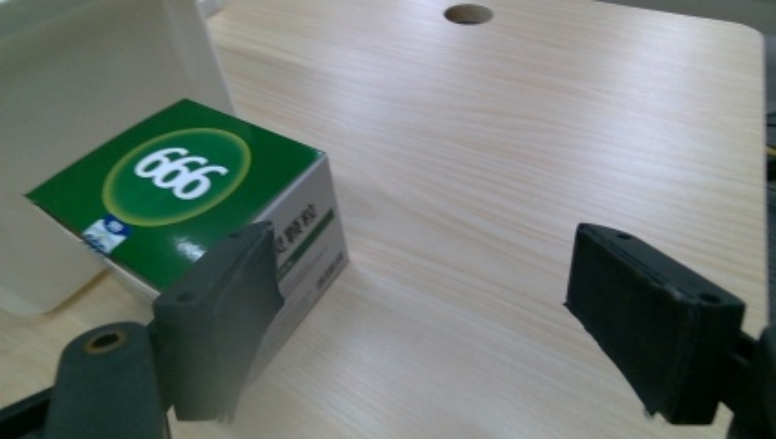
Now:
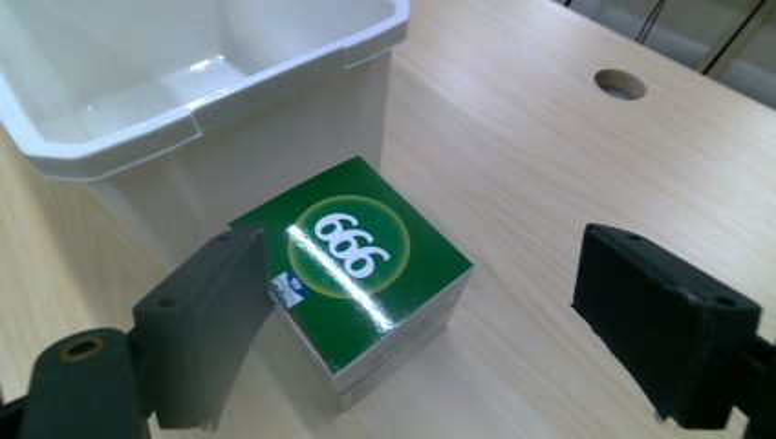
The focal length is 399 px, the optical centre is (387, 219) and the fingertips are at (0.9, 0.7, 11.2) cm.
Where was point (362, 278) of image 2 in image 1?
[196, 198]
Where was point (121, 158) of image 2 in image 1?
out of view
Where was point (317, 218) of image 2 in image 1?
[138, 160]
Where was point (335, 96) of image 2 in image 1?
[131, 34]
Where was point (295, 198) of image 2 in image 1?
[110, 150]
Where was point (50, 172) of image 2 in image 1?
out of view
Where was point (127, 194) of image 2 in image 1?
out of view
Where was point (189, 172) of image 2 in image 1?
out of view
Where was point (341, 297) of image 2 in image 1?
[171, 222]
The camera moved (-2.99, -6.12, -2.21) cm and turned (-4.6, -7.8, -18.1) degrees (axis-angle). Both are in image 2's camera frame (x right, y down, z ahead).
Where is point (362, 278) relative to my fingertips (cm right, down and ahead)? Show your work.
In image 1: (196, 198)
Lens distortion: small
Corrected for the turn = (196, 198) rotated by (4.6, 7.8, 18.1) degrees = (276, 120)
Parallax in y = 120 − 278 = -158 px
Pixels from centre = 120 − 219 = -99 px
Depth = (focal length × move down − pixels from centre × move ahead) ÷ parallax = (399 × (-6.12) − (-99) × (-2.21)) ÷ (-158) = (-2441.88 − 218.79) ÷ (-158) = -2660.67 ÷ (-158) = 16.8 cm
Right of the camera = (x − centre x) × depth ÷ focal length = (362 − 387) × 16.8 ÷ 399 = -1.1 cm
Down from the camera = (y − centre y) × depth ÷ focal length = (278 − 219) × 16.8 ÷ 399 = 2.5 cm
Offset = (right, down, depth) − fingertips = (-1.1, 2.5, 16.8) − (0.9, 0.7, 11.2) = (-2.0, 1.8, 5.6) cm
Would closing now pinch that exact spot? no
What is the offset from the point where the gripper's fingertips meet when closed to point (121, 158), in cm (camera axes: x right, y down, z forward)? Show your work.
In image 1: out of view, so can't triangulate
Estimated depth ≈ 14.1 cm
Right of the camera = (x − centre x) × depth ÷ focal length = (121 − 387) × 14.1 ÷ 399 = -9.4 cm
Down from the camera = (y − centre y) × depth ÷ focal length = (158 − 219) × 14.1 ÷ 399 = -2.2 cm
Offset = (right, down, depth) − fingertips = (-9.4, -2.2, 14.1) − (0.9, 0.7, 11.2) = (-10.3, -2.9, 2.9) cm
Would closing now pinch that exact spot? no
